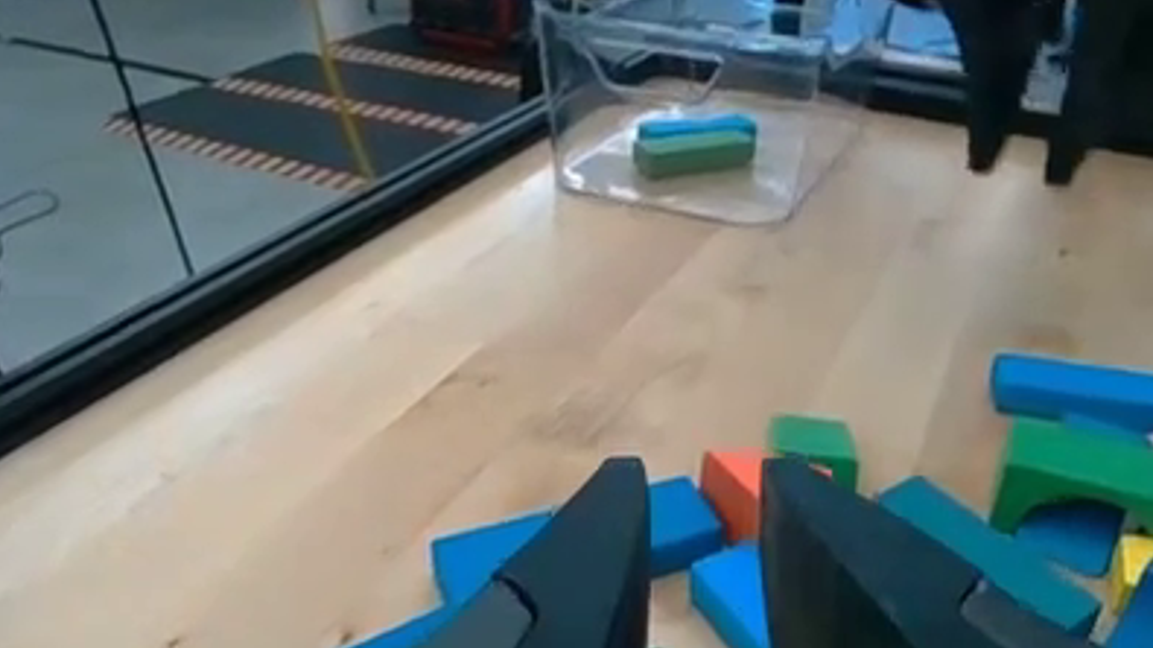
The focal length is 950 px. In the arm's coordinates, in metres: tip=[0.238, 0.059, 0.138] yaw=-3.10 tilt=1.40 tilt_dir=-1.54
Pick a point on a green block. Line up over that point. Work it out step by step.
Green block: pixel (693, 141)
Where the gripper would land: below the image
Gap right in the image ~ 0.040 m
Gap up in the image ~ 0.436 m
Image right, in the arm's axes = (cos(yaw), sin(yaw)) = (cos(-3.10), sin(-3.10)) = (-0.999, -0.042)
Image up, in the arm's axes = (-sin(yaw), cos(yaw)) = (0.042, -0.999)
Move = gap right * image right + gap up * image up = 0.040 * (-0.999, -0.042) + 0.436 * (0.042, -0.999) = (-0.022, -0.437) m
New position = tip + move = (0.238, 0.059) + (-0.022, -0.437) = (0.216, -0.378) m
Distance to move = sqrt((-0.022)**2 + (-0.437)**2) = 0.438 m
Already lined up (within 0.02 m)? 0.438 >= 0.02, so no
